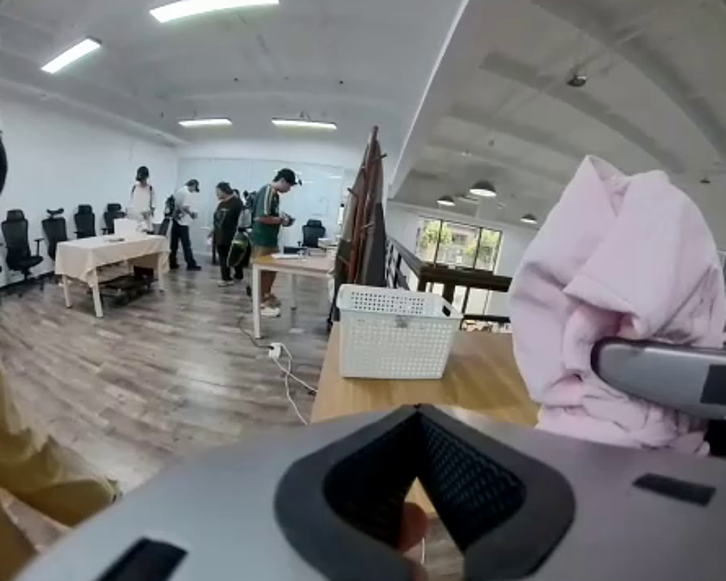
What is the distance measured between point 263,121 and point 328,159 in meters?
1.673

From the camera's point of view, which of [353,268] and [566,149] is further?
[566,149]

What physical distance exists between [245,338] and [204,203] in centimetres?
445.2

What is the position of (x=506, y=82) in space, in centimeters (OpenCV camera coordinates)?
(194.0, -310.5, 253.9)

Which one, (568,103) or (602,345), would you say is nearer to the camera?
(602,345)

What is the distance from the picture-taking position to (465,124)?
3941 millimetres

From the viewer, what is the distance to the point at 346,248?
1.362m

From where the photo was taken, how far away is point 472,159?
5059 millimetres

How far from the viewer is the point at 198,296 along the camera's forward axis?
124.61 inches

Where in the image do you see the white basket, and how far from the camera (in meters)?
(397,332), 0.626 meters

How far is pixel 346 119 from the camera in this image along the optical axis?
182.48 inches

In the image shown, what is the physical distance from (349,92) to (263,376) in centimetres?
473.6

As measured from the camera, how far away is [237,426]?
4.216ft

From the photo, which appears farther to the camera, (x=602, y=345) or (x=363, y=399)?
(x=363, y=399)

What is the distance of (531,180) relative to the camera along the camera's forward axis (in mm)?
4947

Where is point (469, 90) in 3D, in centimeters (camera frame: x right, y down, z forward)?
(153.9, -323.2, 302.2)

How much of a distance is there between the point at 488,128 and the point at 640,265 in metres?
5.375

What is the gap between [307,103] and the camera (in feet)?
14.066
